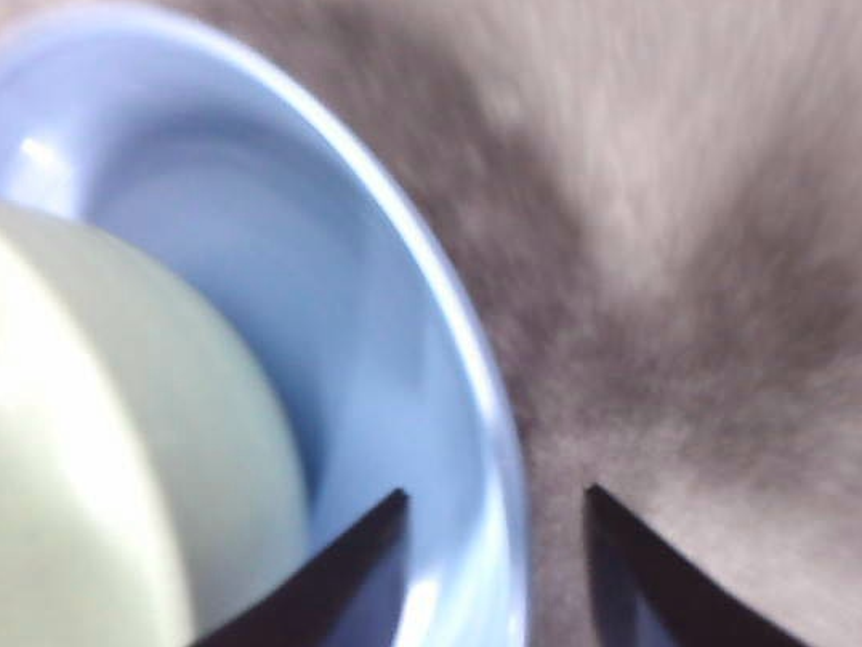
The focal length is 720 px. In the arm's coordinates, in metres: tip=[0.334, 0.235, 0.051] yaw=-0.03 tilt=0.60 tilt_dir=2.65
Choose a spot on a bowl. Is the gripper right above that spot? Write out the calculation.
Bowl: at (98, 470)
Spot straight below the gripper: (507, 507)
Error right in the picture ≈ -0.045 m
Error up in the picture ≈ 0.011 m
Picture right, in the arm's axes = (cos(yaw), sin(yaw)) = (cos(-0.03), sin(-0.03)) = (1.000, -0.030)
Picture up, in the arm's axes = (-sin(yaw), cos(yaw)) = (0.030, 1.000)
Move = error right · picture right + error up · picture up = -0.045 · (1.000, -0.030) + 0.011 · (0.030, 1.000) = (-0.045, 0.012) m
Target = tip + move = (0.334, 0.235) + (-0.045, 0.012) = (0.289, 0.247) m
Length of the move = √((-0.045)² + 0.012²) = 0.047 m
Lined up (within 0.02 m)? 0.047 ≥ 0.02, so no
